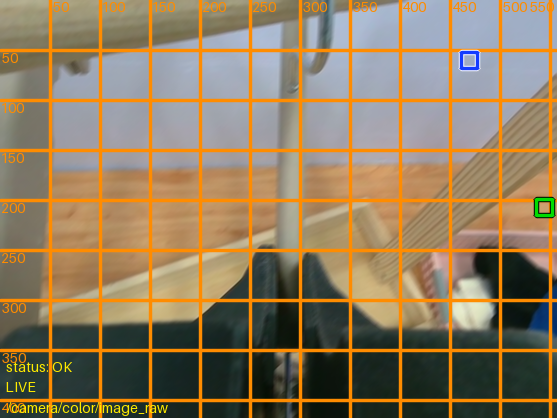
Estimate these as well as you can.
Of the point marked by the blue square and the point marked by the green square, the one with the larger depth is the point marked by the green square.
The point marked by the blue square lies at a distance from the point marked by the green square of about 38cm.
